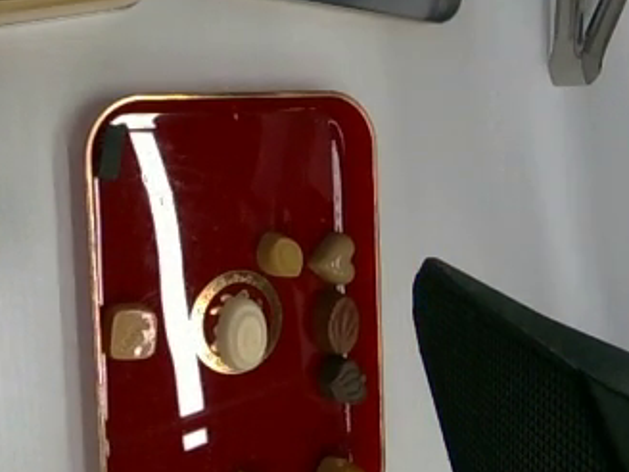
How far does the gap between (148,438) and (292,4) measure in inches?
9.53

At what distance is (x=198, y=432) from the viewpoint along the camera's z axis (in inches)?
15.60

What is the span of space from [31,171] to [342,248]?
0.17m

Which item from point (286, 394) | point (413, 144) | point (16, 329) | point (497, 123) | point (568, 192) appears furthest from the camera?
point (568, 192)

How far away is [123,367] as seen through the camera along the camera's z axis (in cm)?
36.8

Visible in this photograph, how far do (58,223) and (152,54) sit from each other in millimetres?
96

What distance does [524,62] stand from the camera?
0.52 metres

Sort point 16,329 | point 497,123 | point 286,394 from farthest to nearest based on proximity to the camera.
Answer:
point 497,123 > point 286,394 > point 16,329

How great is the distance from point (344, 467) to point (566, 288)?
0.22 metres

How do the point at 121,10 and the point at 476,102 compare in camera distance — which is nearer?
the point at 121,10

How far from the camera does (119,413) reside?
1.213ft

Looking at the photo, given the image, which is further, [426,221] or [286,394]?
[426,221]

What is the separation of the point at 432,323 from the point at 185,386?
26.8 cm

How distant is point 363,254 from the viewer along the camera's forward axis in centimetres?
43.4

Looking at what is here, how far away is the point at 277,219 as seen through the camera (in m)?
0.41

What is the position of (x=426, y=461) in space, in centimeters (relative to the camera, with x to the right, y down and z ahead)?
(6.8, 14.0, 49.4)

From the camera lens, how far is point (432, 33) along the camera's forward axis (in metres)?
0.47

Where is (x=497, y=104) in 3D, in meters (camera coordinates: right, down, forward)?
(0.117, -0.085, 0.503)

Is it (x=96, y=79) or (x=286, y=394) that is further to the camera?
(x=286, y=394)

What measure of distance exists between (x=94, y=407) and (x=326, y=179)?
17.6 cm

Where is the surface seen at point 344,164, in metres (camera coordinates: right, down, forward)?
(0.016, -0.041, 0.432)

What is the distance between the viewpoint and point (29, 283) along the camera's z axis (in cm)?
34.0

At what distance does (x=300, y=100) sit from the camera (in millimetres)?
401
